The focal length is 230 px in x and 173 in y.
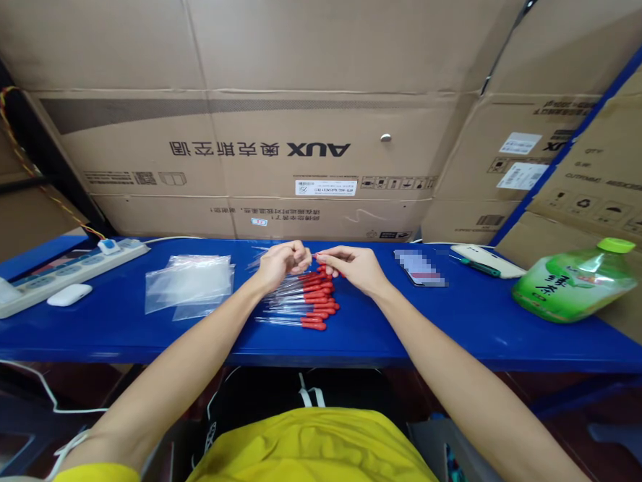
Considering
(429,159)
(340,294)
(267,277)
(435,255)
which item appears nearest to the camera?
(267,277)

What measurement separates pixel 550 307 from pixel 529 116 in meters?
0.483

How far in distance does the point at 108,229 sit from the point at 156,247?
19.5cm

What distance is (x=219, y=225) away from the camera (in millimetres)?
619

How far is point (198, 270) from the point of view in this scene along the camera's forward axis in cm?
49.5

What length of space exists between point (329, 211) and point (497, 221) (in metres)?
0.481

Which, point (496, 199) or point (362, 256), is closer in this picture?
point (362, 256)

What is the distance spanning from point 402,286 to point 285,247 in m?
0.295

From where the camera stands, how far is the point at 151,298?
41.9cm

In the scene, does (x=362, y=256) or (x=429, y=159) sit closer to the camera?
(x=362, y=256)

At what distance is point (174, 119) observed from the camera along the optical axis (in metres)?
0.426

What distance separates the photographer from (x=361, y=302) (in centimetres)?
46.3

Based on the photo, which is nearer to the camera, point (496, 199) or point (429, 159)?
point (429, 159)

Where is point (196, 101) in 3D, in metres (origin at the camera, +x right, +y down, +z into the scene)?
(-0.233, -0.346, 0.404)

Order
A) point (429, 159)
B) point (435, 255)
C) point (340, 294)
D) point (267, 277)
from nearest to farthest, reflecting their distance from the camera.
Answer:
point (267, 277)
point (340, 294)
point (429, 159)
point (435, 255)

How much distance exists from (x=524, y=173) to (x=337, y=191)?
44.4 centimetres

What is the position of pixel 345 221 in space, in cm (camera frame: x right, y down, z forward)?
(6.5, -7.1, 63.2)

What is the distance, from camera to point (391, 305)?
0.375 metres

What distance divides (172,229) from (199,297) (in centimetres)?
33.5

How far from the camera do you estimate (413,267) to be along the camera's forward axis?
1.913 feet

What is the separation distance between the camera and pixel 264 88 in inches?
15.81

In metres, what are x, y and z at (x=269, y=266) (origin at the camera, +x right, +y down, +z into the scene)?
(-0.087, 0.056, 0.378)

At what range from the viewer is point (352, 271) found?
400 mm
